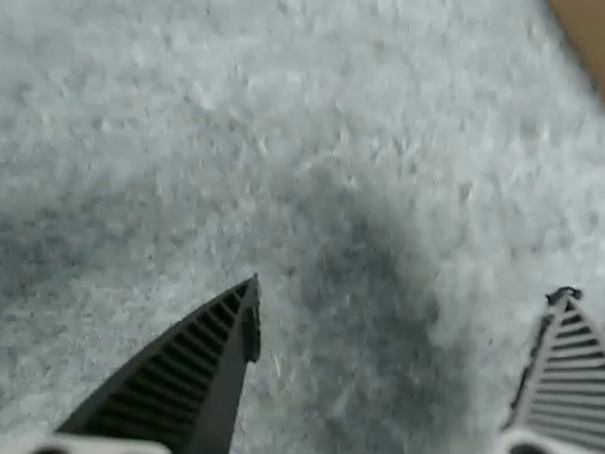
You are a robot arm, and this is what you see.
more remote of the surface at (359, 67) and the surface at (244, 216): the surface at (359, 67)
